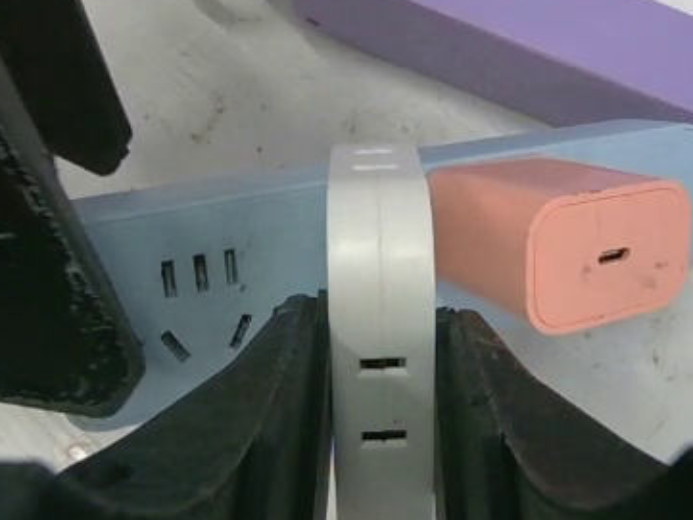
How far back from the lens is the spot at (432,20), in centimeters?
25.3 centimeters.
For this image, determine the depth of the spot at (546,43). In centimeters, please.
24.5 centimeters.
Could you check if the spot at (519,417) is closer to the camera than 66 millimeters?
No.
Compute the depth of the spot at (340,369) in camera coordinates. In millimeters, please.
129 millimeters.
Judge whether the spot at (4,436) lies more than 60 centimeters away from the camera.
No.
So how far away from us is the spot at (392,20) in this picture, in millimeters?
264 millimeters.
